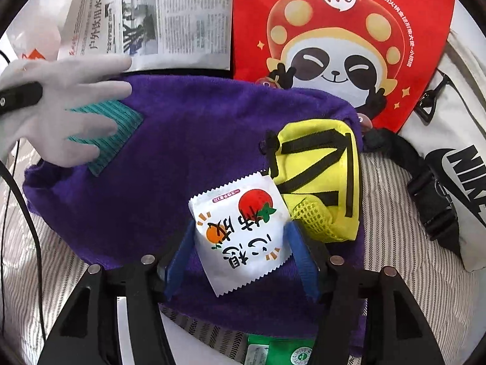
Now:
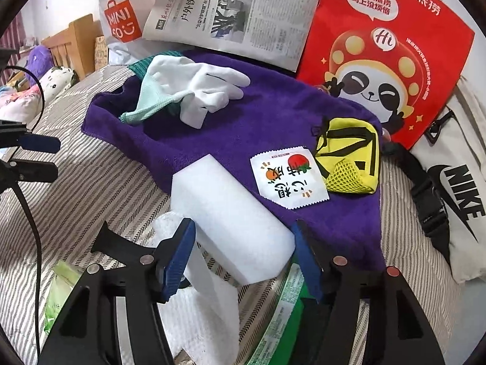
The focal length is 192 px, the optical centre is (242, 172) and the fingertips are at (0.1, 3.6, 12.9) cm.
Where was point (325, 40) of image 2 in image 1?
[256, 17]
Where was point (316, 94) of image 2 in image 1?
[261, 91]
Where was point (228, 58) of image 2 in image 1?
[147, 76]
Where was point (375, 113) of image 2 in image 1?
[346, 98]
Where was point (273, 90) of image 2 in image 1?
[207, 101]
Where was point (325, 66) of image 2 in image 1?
[264, 51]
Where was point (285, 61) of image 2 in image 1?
[212, 59]
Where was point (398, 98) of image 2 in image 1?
[374, 71]
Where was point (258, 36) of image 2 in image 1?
[173, 39]
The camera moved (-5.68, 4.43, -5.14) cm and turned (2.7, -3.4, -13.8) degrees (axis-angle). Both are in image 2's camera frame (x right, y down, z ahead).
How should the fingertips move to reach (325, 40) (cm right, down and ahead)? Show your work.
In image 1: (256, 17)
Lens distortion: too large to triangulate
Estimated depth ≈ 20.2 cm
Right of the camera ≈ 11.5 cm
Down from the camera ≈ -18.5 cm
From the fingertips = (right, down, depth) - fingertips = (11.5, -18.5, 20.2) - (0.1, 3.6, 12.9) = (11.4, -22.1, 7.3) cm
Between the fingers? no
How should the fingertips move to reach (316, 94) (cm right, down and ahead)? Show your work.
In image 1: (261, 91)
Lens distortion: too large to triangulate
Estimated depth ≈ 24.5 cm
Right of the camera ≈ 10.6 cm
Down from the camera ≈ -11.3 cm
From the fingertips = (right, down, depth) - fingertips = (10.6, -11.3, 24.5) - (0.1, 3.6, 12.9) = (10.5, -14.9, 11.6) cm
Between the fingers? no
